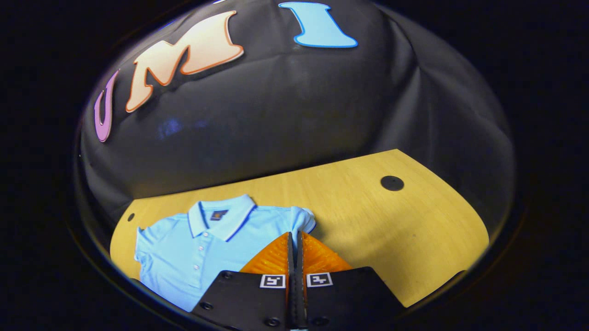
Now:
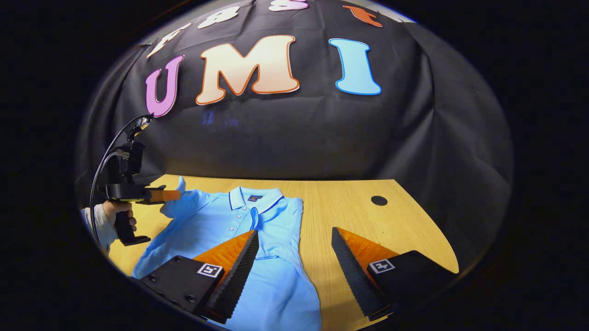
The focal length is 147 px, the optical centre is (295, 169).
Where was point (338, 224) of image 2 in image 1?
[344, 236]
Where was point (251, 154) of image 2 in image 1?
[201, 154]
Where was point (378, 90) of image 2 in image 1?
[353, 42]
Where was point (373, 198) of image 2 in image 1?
[384, 181]
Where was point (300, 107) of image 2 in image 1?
[248, 75]
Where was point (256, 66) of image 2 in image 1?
[187, 47]
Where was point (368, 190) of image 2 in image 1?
[372, 169]
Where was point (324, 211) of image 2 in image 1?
[318, 218]
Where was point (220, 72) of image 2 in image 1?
[147, 69]
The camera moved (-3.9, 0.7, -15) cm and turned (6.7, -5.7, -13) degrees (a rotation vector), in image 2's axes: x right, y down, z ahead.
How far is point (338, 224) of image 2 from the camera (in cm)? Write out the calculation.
In image 1: (344, 236)
Lens distortion: too large to triangulate
Depth by eye ≈ 31.6 cm
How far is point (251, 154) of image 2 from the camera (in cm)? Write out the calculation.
In image 1: (201, 154)
Lens distortion: too large to triangulate
Depth by eye ≈ 49.7 cm
